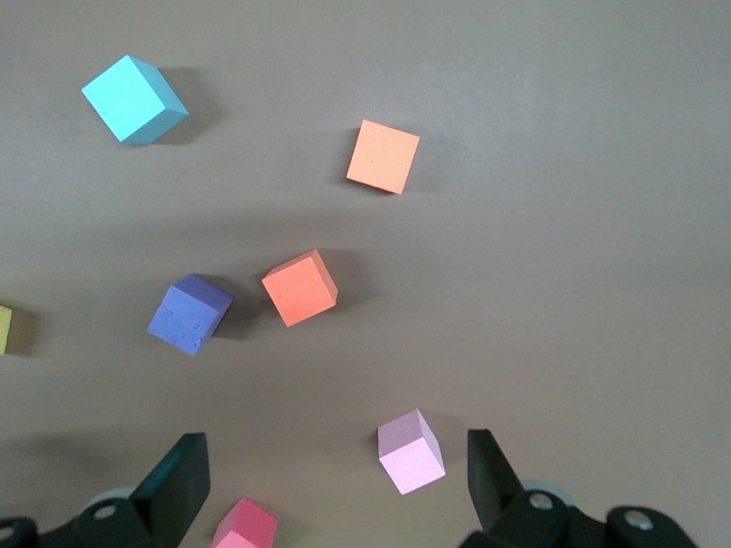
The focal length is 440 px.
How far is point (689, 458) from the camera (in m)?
0.592
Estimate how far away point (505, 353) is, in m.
0.555
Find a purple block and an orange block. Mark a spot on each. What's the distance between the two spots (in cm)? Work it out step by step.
Purple block: pixel (191, 311), depth ~ 47.9 cm
Orange block: pixel (384, 153), depth ~ 43.8 cm
Difference across the image ~ 26.2 cm
Depth difference = 47.9 - 43.8 = 4.1 cm
Total distance = sqrt(difference across the image**2 + depth difference**2) = sqrt(26.2**2 + 4.1**2) = 26.5 cm
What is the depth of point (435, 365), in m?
0.558
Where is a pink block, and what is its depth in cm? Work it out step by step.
Pixel: (409, 456)
Edge pixels: (393, 420), (425, 484)
Apparent size = sqrt((425 - 393)**2 + (484 - 420)**2) = 72 px
Real size ~ 8.4 cm
Depth = focal length * real size / apparent size = 440 * 8.4 / 72 = 51.3 cm
